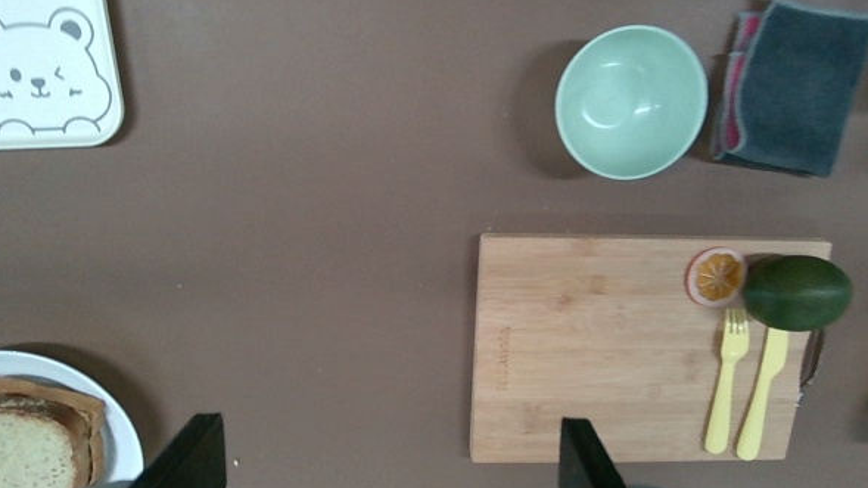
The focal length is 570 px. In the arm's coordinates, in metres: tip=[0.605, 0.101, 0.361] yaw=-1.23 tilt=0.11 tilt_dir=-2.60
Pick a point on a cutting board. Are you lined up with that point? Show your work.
Cutting board: at (590, 330)
Where the gripper would land: (409, 199)
Error right in the image: about 0.167 m
Error up in the image: about -0.128 m
Image right, in the arm's axes = (cos(yaw), sin(yaw)) = (cos(-1.23), sin(-1.23)) = (0.334, -0.942)
Image up, in the arm's axes = (-sin(yaw), cos(yaw)) = (0.942, 0.334)
Move = error right * image right + error up * image up = 0.167 * (0.334, -0.942) + (-0.128) * (0.942, 0.334) = (-0.065, -0.200) m
Goal = tip + move = (0.605, 0.101) + (-0.065, -0.200) = (0.540, -0.099) m
Length of the move = sqrt((-0.065)^2 + (-0.200)^2) = 0.210 m
Lined up (within 0.02 m)? 0.210 >= 0.02, so no
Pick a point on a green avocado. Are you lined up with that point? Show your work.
Green avocado: at (796, 294)
Where the gripper would land: (409, 199)
Error right in the image: about 0.323 m
Error up in the image: about -0.074 m
Image right, in the arm's axes = (cos(yaw), sin(yaw)) = (cos(-1.23), sin(-1.23)) = (0.334, -0.942)
Image up, in the arm's axes = (-sin(yaw), cos(yaw)) = (0.942, 0.334)
Move = error right * image right + error up * image up = 0.323 * (0.334, -0.942) + (-0.074) * (0.942, 0.334) = (0.038, -0.329) m
Goal = tip + move = (0.605, 0.101) + (0.038, -0.329) = (0.643, -0.228) m
Length of the move = sqrt(0.038^2 + (-0.329)^2) = 0.331 m
Lined up (within 0.02 m)? 0.331 >= 0.02, so no
